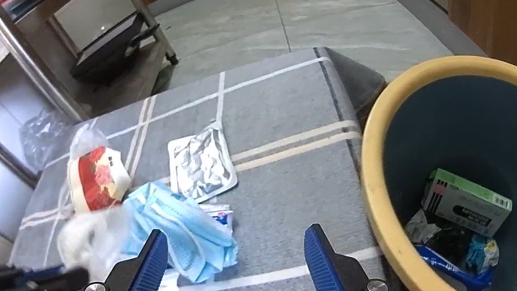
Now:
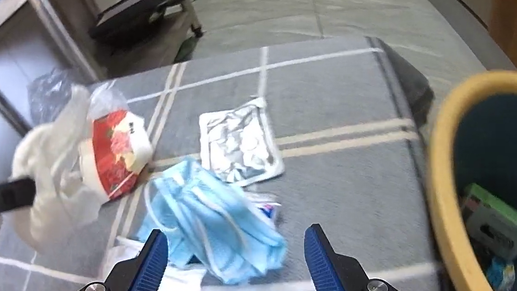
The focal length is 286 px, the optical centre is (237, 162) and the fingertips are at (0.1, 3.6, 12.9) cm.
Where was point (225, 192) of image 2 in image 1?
[180, 205]
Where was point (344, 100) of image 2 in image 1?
[291, 112]
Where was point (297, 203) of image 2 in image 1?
[251, 209]
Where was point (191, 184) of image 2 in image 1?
[150, 201]
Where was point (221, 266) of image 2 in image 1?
[184, 267]
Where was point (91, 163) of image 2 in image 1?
[80, 195]
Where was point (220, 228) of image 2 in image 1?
[178, 235]
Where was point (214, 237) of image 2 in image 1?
[176, 243]
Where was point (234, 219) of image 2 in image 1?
[188, 227]
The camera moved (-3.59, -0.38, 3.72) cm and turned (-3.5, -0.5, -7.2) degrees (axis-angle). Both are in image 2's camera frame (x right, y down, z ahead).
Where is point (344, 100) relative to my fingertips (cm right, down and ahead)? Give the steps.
Match in image 1: (291, 112)
Lens distortion: too large to triangulate
Estimated depth ≈ 25.5 cm
Right of the camera ≈ 10.2 cm
Down from the camera ≈ -6.0 cm
Offset = (right, down, depth) - fingertips = (10.2, -6.0, 25.5) - (0.1, 3.6, 12.9) = (10.1, -9.6, 12.6) cm
Between the fingers? no
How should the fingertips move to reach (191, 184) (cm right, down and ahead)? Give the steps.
Match in image 1: (150, 201)
Lens distortion: too large to triangulate
Estimated depth ≈ 16.0 cm
Right of the camera = (x - centre x) · depth / focal length = (191 - 237) · 16.0 / 286 = -2.6 cm
Down from the camera = (y - centre y) · depth / focal length = (184 - 162) · 16.0 / 286 = 1.2 cm
Offset = (right, down, depth) - fingertips = (-2.6, 1.2, 16.0) - (0.1, 3.6, 12.9) = (-2.7, -2.4, 3.1) cm
Between the fingers? no
